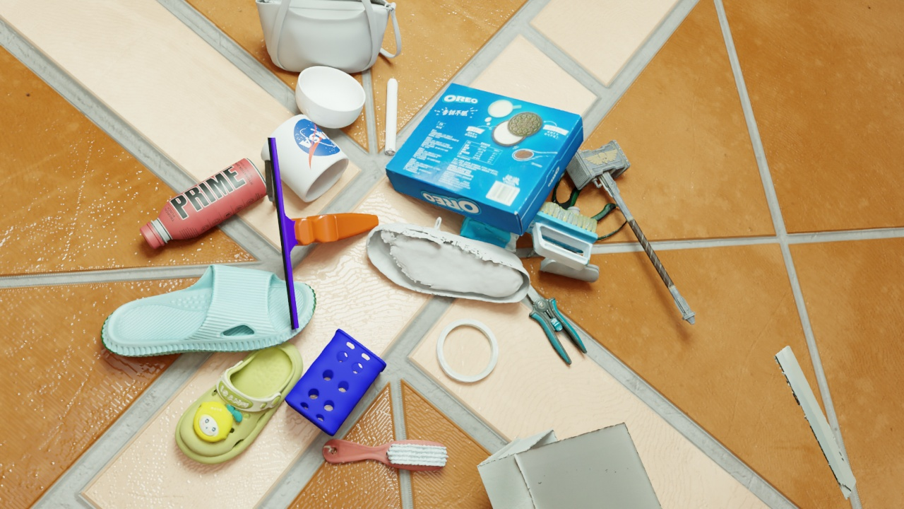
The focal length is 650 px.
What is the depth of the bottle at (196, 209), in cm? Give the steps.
Edge pixels: (145, 240), (260, 173)
Physical size across the view: about 18.7 cm
Apparent size = sqrt((260 - 145)^2 + (240 - 173)^2) = 133 px
Depth = focal length * physical size / apparent size = 650 * 18.7 / 133 = 91.4 cm
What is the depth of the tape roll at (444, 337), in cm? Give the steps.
Edge pixels: (467, 319), (467, 383)
Physical size across the view: about 9.5 cm
Apparent size = 383 - 319 = 64 px
Depth = focal length * physical size / apparent size = 650 * 9.5 / 64 = 96.5 cm
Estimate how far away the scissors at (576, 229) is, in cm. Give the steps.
Edge pixels: (579, 191), (540, 268)
Physical size across the view: about 14.1 cm
Apparent size = sqrt((579 - 540)^2 + (268 - 191)^2) = 86 px
Depth = focal length * physical size / apparent size = 650 * 14.1 / 86 = 106.6 cm
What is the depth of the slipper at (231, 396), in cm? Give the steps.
Edge pixels: (296, 347), (188, 457)
Physical size across the view: about 19.9 cm
Apparent size = sqrt((296 - 188)^2 + (457 - 347)^2) = 154 px
Depth = focal length * physical size / apparent size = 650 * 19.9 / 154 = 84.0 cm
